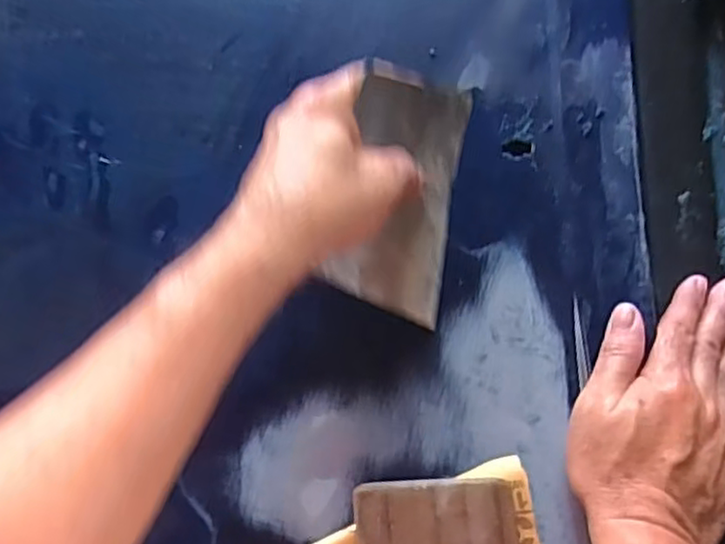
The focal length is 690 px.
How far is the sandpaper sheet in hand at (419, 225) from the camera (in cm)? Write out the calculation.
Edges: (426, 81), (372, 305)
True size: about 13.7 cm
Size in pixels = sqrt((426 - 372)^2 + (305 - 81)^2) = 230 px
Depth = focal length * true size / size in pixels = 690 * 13.7 / 230 = 41.1 cm
